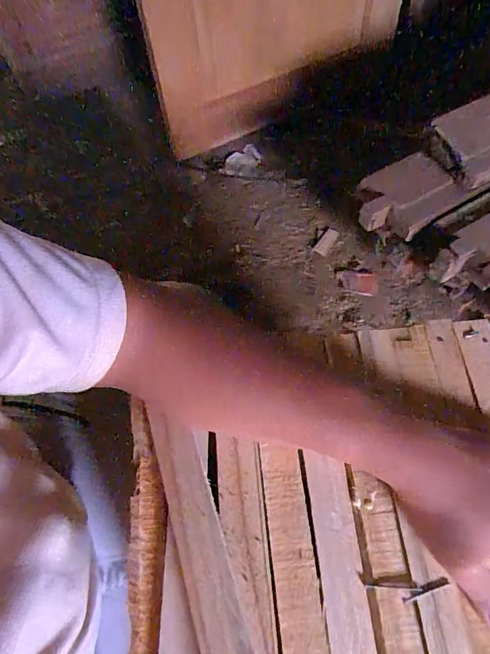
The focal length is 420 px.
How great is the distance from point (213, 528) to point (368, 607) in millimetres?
125

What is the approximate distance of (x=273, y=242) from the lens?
109.4cm

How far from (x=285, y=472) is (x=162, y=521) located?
0.106 metres

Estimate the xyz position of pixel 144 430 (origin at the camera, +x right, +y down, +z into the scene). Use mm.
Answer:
(-89, 91, 374)

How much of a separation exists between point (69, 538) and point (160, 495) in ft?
0.345

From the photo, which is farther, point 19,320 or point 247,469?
point 247,469

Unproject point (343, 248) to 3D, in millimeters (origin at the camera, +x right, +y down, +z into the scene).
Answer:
(235, -186, 1010)

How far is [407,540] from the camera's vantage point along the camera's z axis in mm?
322

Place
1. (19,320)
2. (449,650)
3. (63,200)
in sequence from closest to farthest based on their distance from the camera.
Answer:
(19,320), (449,650), (63,200)

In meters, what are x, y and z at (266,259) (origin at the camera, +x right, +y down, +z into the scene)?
(0.056, -0.178, 1.110)

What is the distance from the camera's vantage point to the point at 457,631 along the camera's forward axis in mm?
298

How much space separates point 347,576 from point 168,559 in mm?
136

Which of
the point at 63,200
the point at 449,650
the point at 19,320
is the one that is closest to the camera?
the point at 19,320

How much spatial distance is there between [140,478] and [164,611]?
0.099 m

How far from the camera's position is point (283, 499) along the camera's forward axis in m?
0.342

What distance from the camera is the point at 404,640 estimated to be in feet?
0.973

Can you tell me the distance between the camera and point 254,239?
1.108 metres

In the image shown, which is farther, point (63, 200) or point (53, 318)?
point (63, 200)

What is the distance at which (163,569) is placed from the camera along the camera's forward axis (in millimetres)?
323

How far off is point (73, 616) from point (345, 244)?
2.834 feet

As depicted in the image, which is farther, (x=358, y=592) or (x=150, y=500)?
(x=150, y=500)

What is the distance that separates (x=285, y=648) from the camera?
299 mm

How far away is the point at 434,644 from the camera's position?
0.294 m
